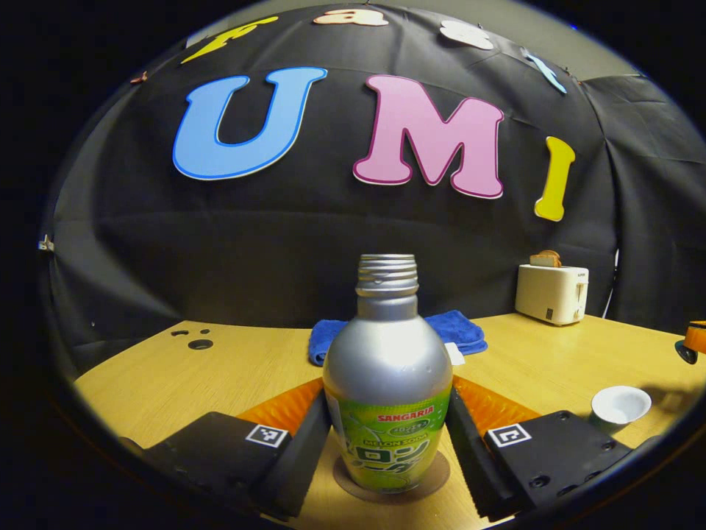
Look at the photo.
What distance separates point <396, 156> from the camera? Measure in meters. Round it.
0.40 meters
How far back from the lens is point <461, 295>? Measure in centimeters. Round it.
52 centimeters
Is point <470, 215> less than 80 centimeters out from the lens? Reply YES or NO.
YES
